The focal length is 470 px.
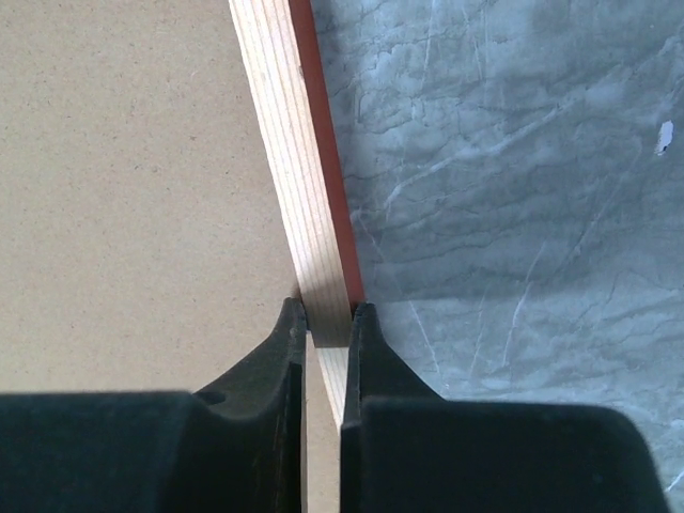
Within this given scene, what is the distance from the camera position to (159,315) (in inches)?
7.12

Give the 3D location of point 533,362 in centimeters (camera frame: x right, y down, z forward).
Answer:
(6.6, 3.7, 15.8)

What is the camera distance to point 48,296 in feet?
0.616

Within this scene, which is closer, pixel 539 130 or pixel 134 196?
pixel 539 130

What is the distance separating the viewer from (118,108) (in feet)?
0.455

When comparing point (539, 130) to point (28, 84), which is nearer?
point (539, 130)

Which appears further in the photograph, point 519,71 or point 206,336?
point 206,336

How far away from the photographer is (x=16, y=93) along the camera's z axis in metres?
0.143

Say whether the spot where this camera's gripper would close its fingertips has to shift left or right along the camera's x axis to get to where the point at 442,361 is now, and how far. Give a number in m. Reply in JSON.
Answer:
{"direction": "right", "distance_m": 0.038}

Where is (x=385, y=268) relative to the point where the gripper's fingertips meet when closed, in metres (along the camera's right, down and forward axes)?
(0.016, -0.014, 0.002)

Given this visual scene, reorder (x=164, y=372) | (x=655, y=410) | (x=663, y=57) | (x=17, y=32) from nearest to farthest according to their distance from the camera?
(x=663, y=57) < (x=17, y=32) < (x=655, y=410) < (x=164, y=372)

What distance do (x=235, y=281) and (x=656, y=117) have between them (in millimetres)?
134

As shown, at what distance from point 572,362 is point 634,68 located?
0.094 metres

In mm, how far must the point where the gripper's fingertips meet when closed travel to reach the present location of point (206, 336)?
61

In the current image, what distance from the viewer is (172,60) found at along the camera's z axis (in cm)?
12.8

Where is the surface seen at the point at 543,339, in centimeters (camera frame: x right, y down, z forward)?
(6.7, 2.8, 15.3)

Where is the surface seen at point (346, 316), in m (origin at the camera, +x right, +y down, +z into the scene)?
(0.001, 0.016, 0.127)

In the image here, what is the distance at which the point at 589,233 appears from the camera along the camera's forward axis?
13.2 centimetres

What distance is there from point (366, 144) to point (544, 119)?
0.048 metres

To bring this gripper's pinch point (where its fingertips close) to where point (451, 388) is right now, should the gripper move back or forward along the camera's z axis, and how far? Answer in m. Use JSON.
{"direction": "forward", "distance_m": 0.022}

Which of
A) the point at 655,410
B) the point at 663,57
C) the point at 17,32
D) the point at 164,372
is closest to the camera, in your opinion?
the point at 663,57

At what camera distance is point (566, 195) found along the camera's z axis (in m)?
0.127

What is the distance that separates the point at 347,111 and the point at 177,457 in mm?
111

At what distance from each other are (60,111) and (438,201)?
4.67 inches

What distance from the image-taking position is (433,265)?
0.147 metres

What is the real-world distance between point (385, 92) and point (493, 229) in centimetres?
5.1

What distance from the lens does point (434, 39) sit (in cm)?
11.4
